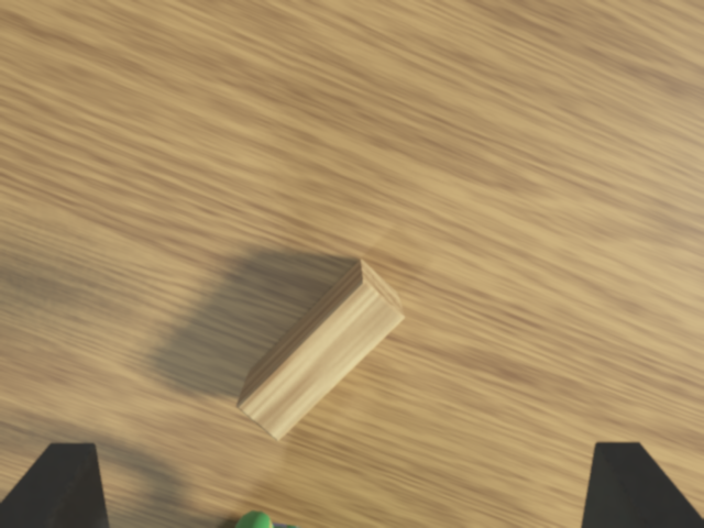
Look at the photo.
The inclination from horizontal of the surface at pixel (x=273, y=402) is 0°.
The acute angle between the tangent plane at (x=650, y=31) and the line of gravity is 90°.
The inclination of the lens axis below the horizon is 76°.
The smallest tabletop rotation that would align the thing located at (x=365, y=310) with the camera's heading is 47°.
